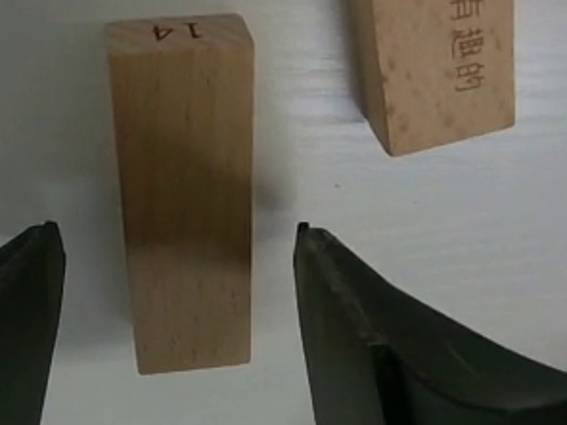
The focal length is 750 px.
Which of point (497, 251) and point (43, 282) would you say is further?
point (497, 251)

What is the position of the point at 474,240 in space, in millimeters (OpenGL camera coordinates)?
(43, -6, -176)

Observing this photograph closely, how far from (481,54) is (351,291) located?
53 mm

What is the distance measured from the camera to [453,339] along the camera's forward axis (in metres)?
0.090

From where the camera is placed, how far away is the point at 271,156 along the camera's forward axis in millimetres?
151

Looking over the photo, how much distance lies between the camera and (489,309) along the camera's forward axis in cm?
19.1

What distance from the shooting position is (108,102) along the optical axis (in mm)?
137

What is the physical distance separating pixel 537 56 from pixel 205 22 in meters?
0.067

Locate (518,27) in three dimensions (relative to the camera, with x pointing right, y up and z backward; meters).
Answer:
(0.045, 0.036, -0.146)

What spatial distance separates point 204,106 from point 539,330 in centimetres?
11.6

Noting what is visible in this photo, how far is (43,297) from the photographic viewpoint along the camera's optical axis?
12.4 cm

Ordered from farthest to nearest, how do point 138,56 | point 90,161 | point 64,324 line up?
point 64,324 > point 90,161 > point 138,56

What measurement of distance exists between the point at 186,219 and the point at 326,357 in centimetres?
4.2

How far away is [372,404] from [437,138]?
7.4 cm

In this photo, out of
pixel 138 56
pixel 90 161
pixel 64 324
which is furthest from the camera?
pixel 64 324

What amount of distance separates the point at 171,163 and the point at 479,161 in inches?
2.73

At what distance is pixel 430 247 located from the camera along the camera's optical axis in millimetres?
175

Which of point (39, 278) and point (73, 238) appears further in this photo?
point (73, 238)

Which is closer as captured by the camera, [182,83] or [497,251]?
[182,83]

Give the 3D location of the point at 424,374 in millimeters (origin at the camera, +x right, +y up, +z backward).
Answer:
(13, -15, -75)

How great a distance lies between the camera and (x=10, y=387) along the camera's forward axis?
0.348ft

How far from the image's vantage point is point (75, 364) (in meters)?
0.174

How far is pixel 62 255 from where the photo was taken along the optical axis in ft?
0.460
